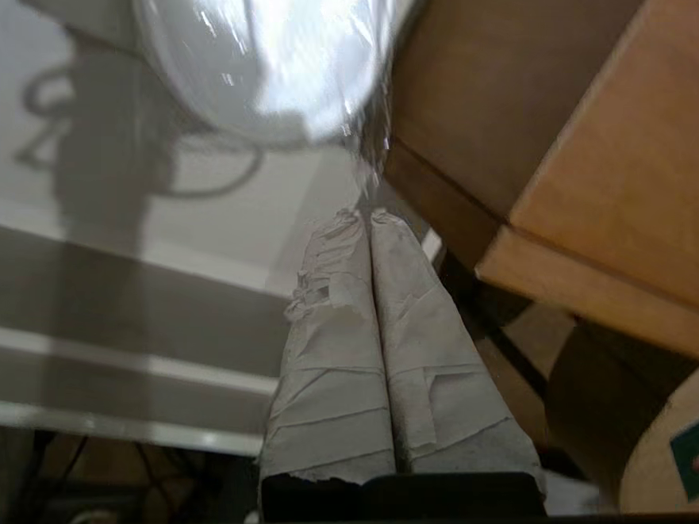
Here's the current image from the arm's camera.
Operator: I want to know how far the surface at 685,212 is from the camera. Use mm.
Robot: Looking through the camera, the surface at 685,212 is about 190 mm away.
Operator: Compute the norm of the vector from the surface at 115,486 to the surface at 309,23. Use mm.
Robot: The vector from the surface at 115,486 to the surface at 309,23 has a length of 1245 mm.
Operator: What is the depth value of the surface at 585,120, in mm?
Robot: From where the picture was taken, the surface at 585,120 is about 160 mm away.
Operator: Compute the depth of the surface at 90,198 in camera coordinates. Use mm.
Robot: Measured from the camera, the surface at 90,198 is 469 mm away.
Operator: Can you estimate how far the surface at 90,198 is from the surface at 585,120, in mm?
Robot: From the surface at 585,120 to the surface at 90,198 it is 443 mm.
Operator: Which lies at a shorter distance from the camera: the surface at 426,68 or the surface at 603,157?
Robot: Between the surface at 426,68 and the surface at 603,157, the one closer to the camera is the surface at 603,157.
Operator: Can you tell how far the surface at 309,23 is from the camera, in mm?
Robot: The distance between the lens and the surface at 309,23 is 215 mm.
